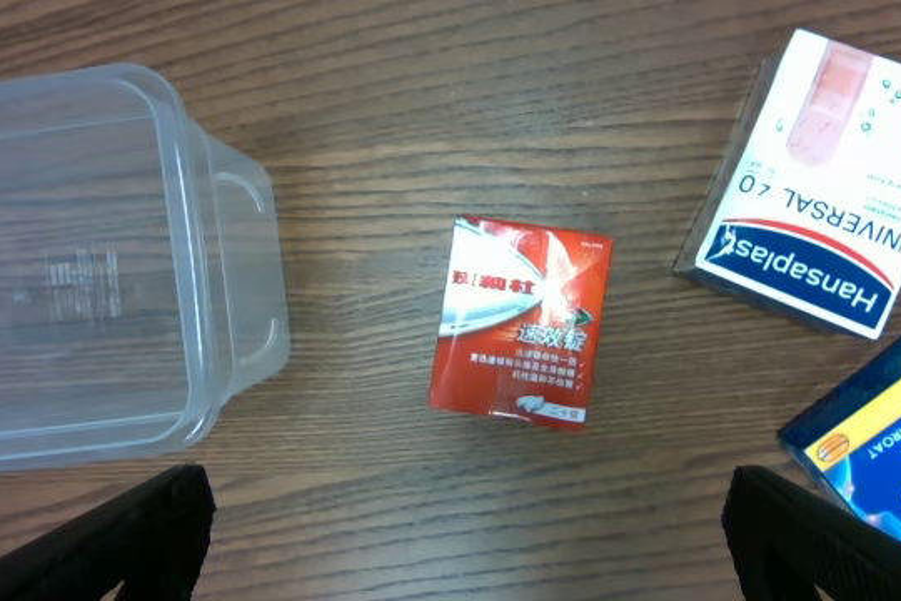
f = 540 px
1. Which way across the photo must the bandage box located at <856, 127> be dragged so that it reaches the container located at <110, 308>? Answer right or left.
left
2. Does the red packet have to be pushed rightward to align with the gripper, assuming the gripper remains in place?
no
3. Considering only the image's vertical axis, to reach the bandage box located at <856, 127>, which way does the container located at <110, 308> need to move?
up
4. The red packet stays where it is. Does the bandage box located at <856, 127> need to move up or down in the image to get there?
down
